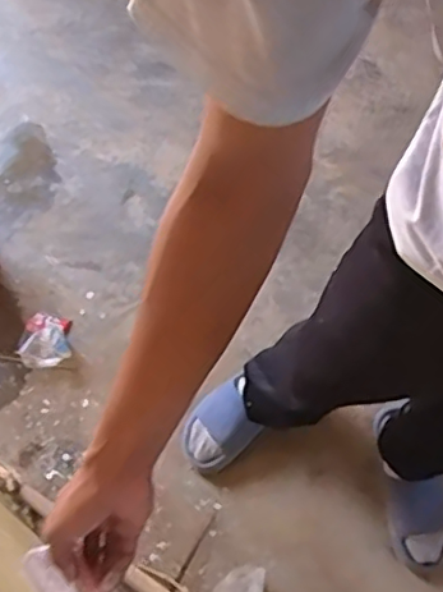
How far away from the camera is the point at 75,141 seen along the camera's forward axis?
63.14 inches

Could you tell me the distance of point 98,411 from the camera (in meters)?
1.367

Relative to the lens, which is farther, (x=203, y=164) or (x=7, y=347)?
(x=7, y=347)

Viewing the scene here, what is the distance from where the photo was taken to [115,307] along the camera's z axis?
1459 millimetres

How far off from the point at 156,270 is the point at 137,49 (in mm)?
1380

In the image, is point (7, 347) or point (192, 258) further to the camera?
point (7, 347)

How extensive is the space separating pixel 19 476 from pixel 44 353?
0.769 feet

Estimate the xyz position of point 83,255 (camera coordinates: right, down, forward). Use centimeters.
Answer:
(-29.0, -8.9, 150.3)

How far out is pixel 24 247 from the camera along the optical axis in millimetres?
1504

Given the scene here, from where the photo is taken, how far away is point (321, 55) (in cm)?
34.4

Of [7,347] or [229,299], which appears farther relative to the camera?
[7,347]

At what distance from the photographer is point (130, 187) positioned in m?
1.552

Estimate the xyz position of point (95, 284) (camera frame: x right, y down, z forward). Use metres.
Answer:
(-0.261, -0.026, 1.477)

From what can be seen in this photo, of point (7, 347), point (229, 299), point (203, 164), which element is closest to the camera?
point (203, 164)

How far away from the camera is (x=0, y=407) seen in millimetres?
1381

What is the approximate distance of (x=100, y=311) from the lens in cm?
145.6

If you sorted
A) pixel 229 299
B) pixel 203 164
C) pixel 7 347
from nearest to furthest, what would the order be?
pixel 203 164
pixel 229 299
pixel 7 347

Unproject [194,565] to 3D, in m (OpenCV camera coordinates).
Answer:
(-0.046, 0.464, 1.270)

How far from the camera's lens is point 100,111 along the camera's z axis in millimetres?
1642

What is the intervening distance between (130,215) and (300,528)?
71.5cm

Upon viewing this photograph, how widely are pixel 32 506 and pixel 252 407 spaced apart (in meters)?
0.436

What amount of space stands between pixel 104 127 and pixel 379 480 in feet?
3.152

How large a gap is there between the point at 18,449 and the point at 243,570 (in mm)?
466
